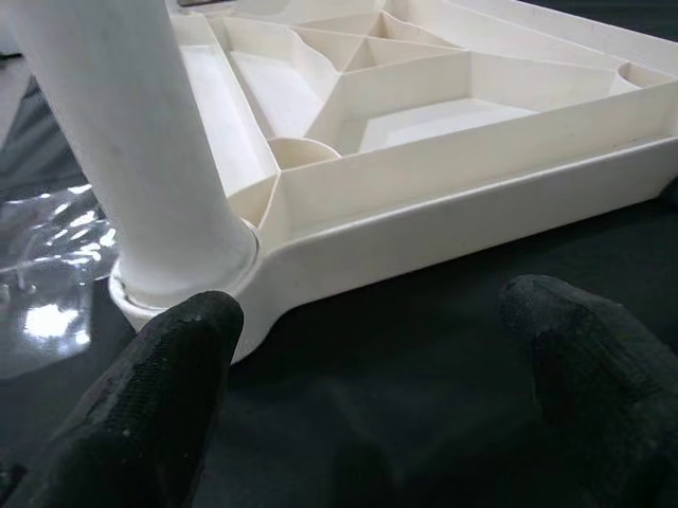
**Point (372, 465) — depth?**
Approx. 13.5 cm.

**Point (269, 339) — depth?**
Approx. 16.5 cm.

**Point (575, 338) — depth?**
Approx. 7.3 cm.

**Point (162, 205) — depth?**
Approx. 12.0 cm.

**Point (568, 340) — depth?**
Approx. 7.4 cm.

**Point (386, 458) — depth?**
Approx. 13.6 cm.

